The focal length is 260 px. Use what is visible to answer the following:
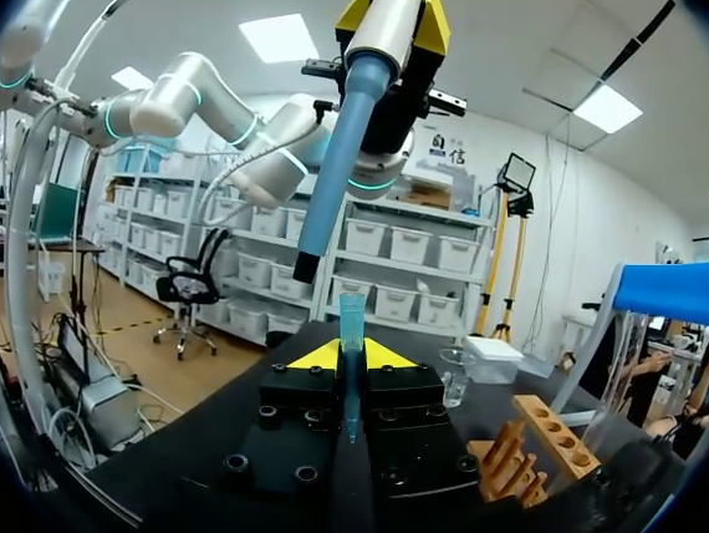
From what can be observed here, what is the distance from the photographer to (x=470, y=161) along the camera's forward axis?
221.8cm

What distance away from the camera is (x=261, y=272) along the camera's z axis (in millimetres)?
1931

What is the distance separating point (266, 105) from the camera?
2.499 metres

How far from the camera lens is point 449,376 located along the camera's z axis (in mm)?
352

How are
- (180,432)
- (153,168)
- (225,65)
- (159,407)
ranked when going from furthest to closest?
1. (153,168)
2. (225,65)
3. (159,407)
4. (180,432)

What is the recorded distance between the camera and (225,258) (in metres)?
1.995

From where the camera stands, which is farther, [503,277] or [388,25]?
[503,277]

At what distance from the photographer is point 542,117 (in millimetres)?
1820

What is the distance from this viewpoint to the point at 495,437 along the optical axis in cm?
26.7

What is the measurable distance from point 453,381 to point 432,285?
1883 millimetres

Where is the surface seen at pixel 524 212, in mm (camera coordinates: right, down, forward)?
(1340, -400, 1726)

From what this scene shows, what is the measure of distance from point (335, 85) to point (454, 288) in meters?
2.346

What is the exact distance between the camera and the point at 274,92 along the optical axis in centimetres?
251.0

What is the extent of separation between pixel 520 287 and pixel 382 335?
2068mm

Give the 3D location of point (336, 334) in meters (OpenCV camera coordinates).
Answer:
(-0.046, 0.173, 0.654)

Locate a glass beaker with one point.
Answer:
[454, 380]

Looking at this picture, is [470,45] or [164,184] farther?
[164,184]

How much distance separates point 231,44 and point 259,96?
35.75 inches

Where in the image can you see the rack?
(554, 431)
